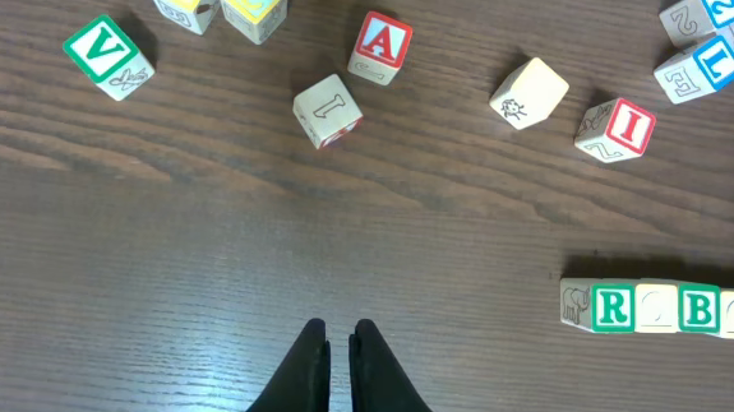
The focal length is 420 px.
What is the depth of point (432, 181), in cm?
27.6
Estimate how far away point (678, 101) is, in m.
0.300
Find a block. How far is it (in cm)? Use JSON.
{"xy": [101, 50], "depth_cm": 22.5}
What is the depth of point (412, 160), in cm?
27.6
